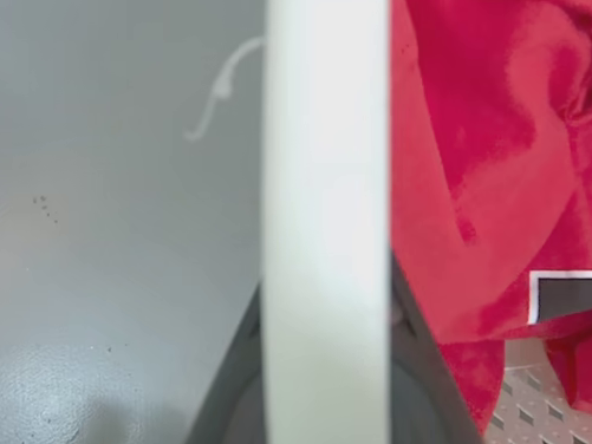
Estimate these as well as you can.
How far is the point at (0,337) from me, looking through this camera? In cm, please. 34.1cm
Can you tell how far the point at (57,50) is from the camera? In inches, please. 12.9in
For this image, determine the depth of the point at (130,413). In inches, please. 14.1in
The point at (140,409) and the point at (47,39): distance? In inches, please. 8.9in
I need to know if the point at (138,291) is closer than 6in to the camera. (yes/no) no
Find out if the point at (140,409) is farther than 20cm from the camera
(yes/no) yes
